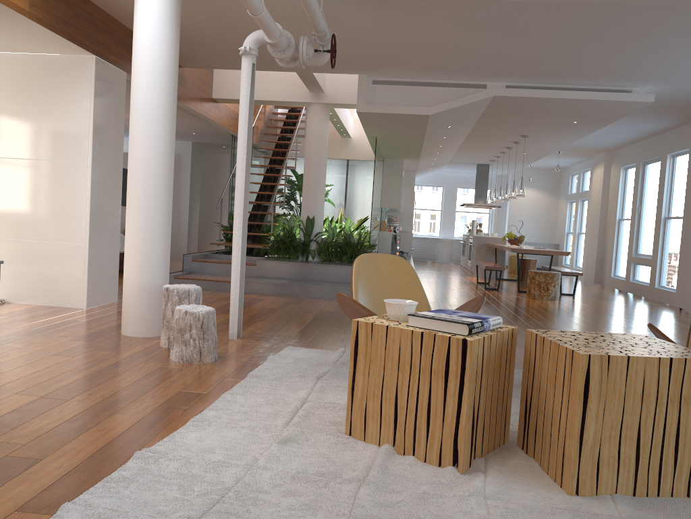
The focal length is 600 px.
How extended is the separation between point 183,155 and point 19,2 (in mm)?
7678

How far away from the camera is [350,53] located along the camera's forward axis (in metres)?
6.28

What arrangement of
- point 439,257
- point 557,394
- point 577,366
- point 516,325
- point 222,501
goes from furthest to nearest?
point 439,257 → point 516,325 → point 557,394 → point 577,366 → point 222,501

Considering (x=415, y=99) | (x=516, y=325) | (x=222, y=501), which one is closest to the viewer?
(x=222, y=501)

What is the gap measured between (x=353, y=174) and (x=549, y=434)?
10.7 m

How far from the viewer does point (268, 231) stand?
940 centimetres

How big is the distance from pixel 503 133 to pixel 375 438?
8053 mm

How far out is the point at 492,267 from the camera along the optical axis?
950 cm

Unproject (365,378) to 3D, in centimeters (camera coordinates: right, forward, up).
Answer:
(8, 252, -50)

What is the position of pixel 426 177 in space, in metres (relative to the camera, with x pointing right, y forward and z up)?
(2.30, 16.94, 2.32)

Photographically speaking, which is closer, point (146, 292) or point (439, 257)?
point (146, 292)

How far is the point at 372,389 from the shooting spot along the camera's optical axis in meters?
2.50

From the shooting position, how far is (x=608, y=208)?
39.8ft

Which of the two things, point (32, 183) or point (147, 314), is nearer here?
point (147, 314)

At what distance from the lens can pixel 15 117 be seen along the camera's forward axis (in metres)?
5.44

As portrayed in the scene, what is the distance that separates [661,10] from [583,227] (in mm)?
10117

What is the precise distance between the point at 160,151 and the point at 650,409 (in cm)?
354

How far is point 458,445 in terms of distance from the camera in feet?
7.45

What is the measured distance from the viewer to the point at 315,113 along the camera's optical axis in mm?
8371

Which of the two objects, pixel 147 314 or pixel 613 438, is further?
pixel 147 314

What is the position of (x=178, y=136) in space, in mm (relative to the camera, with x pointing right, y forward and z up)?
(-3111, 11146, 2294)

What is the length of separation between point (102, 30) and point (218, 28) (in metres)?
1.04

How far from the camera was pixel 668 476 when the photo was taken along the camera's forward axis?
217cm
